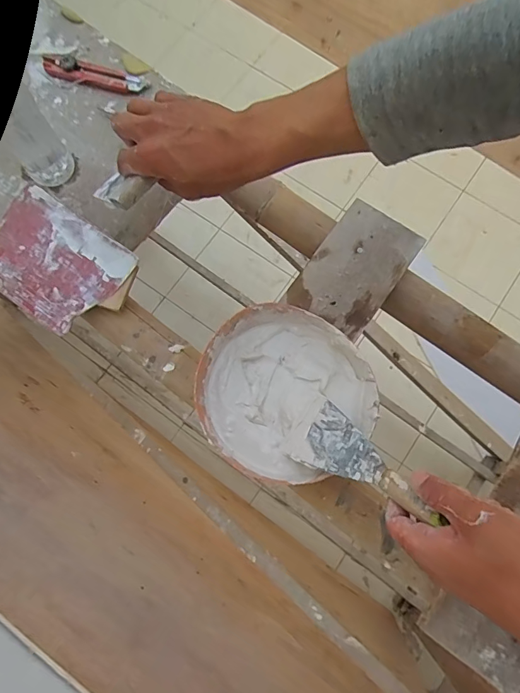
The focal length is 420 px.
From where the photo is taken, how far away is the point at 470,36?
25.4 centimetres

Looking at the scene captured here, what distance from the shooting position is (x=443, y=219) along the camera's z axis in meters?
1.83

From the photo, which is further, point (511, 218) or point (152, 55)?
point (152, 55)

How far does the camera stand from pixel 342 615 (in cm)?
124.2

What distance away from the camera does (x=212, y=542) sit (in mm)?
1104

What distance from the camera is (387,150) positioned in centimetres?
32.1

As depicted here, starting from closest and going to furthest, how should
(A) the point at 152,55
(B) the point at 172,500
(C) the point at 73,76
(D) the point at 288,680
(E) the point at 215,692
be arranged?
(C) the point at 73,76 < (E) the point at 215,692 < (D) the point at 288,680 < (B) the point at 172,500 < (A) the point at 152,55

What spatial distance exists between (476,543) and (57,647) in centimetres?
57.7

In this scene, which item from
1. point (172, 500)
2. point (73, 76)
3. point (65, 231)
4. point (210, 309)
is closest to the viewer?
point (65, 231)

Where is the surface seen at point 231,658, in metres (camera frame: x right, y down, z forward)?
(-0.051, 0.563, 0.766)

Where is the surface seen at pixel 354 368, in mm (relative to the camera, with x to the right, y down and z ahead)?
(103, 24, 461)

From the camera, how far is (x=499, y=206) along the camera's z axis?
1830 millimetres

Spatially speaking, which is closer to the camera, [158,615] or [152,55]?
[158,615]

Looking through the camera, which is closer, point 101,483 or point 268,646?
point 268,646

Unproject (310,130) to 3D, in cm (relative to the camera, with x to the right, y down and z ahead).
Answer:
(3.8, -16.2, 32.0)

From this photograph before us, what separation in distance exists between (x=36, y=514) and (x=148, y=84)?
0.73 m

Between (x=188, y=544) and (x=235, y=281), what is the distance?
1.05 meters

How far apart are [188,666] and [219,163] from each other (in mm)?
738

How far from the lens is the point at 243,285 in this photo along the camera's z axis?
1757 mm

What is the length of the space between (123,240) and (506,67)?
41.1 cm

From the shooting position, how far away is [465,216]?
1.83m

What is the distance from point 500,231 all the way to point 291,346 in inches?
69.29

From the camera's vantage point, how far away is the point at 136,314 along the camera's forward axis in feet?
1.70
